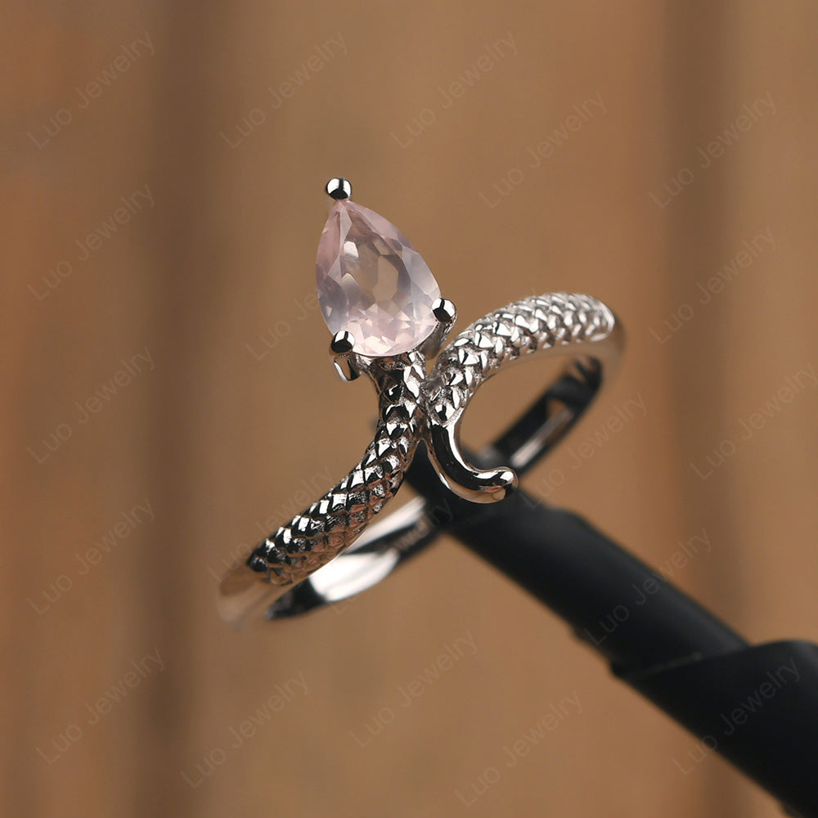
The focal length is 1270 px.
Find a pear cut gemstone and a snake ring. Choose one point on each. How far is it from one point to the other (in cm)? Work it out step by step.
Pear cut gemstone: at (374, 282), depth ~ 5.7 cm
Snake ring: at (412, 407), depth ~ 5.7 cm
Offset across the image ~ 0.6 cm
Depth offset = 5.7 - 5.7 = 0.0 cm
Distance = sqrt(offset across the image**2 + depth offset**2) = sqrt(0.6**2 + 0.0**2) = 0.6 cm
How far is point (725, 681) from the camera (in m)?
0.057
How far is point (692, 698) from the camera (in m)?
0.057
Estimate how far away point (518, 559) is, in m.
0.062
